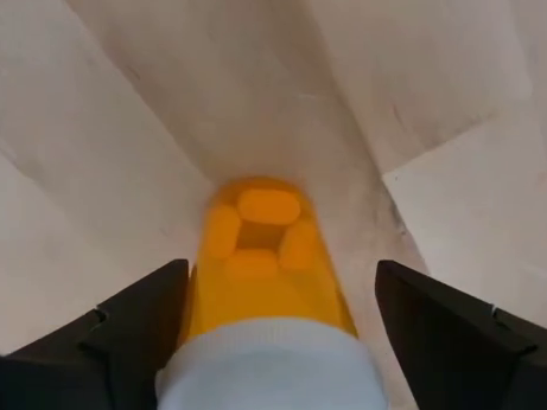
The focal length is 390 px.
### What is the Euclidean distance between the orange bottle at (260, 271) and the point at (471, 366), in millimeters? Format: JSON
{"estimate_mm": 46}

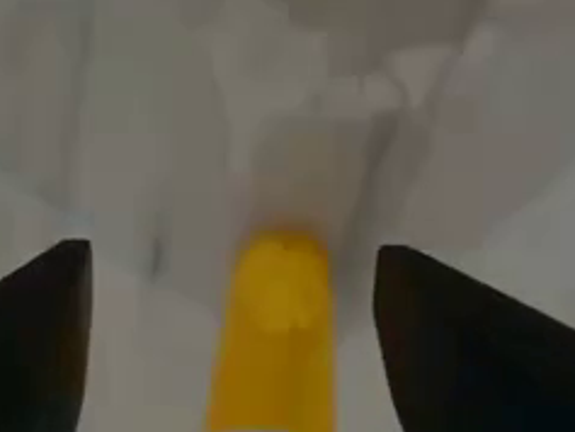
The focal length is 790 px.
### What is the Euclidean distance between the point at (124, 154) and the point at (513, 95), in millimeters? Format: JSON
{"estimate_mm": 77}

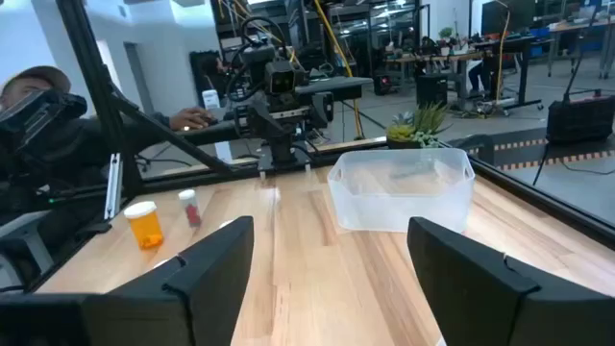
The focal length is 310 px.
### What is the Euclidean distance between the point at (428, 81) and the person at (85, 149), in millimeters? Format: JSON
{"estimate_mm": 4871}

